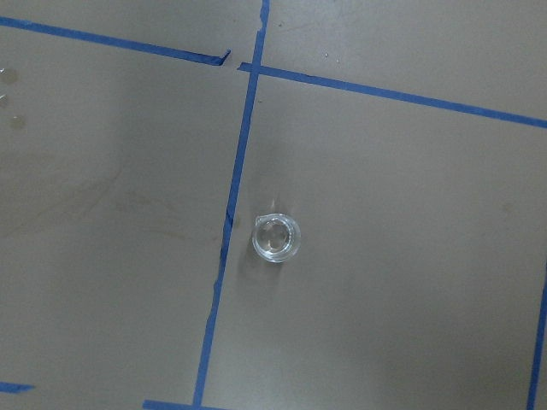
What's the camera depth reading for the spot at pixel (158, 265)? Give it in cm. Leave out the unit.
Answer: 45
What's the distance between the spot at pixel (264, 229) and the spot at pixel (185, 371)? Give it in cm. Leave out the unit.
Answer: 18
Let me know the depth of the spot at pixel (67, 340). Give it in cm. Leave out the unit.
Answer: 44
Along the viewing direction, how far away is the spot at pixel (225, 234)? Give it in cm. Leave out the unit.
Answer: 46
